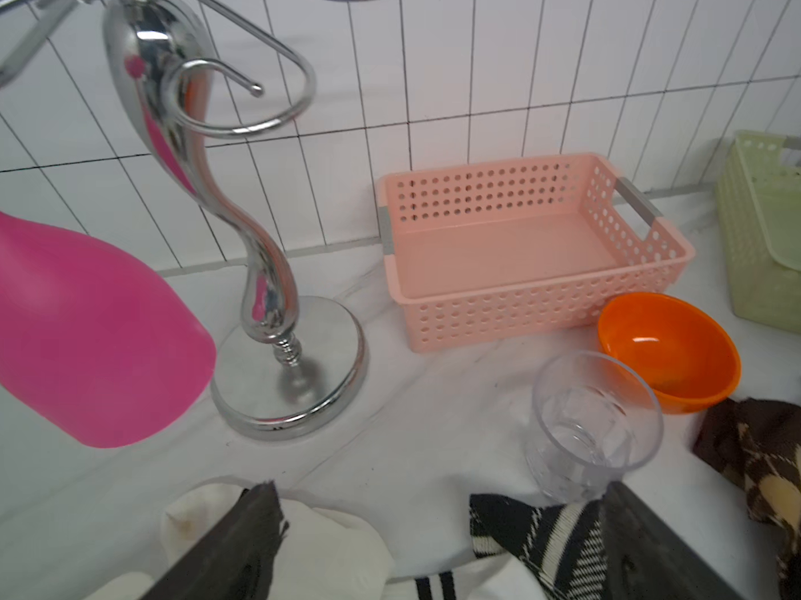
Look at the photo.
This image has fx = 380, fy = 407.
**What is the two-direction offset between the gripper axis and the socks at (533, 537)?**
7.1 centimeters right, 16.4 centimeters down

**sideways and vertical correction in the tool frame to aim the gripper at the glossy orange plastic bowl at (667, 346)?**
22.8 centimeters right, 12.7 centimeters down

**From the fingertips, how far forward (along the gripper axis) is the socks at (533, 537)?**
around 9.0 centimeters

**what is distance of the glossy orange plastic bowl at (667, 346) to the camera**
around 36.3 centimeters

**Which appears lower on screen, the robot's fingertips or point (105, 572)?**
point (105, 572)

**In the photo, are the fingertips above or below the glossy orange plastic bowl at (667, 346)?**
below

